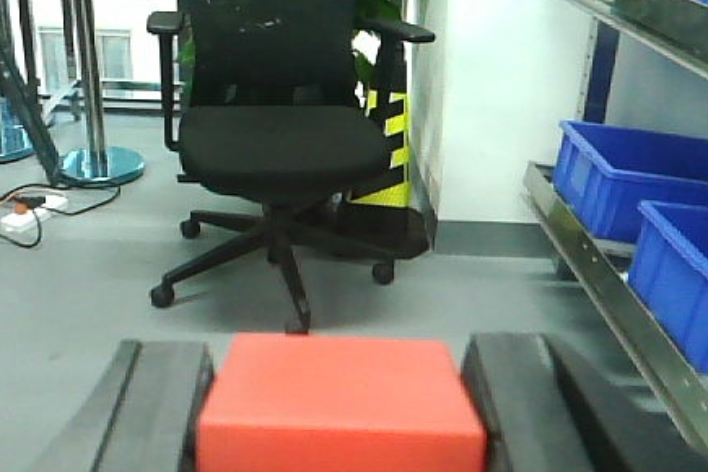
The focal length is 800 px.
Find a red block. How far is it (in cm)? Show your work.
Position in the image: (340, 443)
Edge pixels: (197, 461), (482, 461)
Span in pixels = 482 − 197 = 285 px
Physical span ≈ 3.1 cm
Depth = focal length × physical span / span in pixels = 800 × 3.1 / 285 = 8.7 cm
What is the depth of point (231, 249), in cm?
203.6
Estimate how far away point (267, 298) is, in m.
2.076
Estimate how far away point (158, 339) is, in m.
1.907
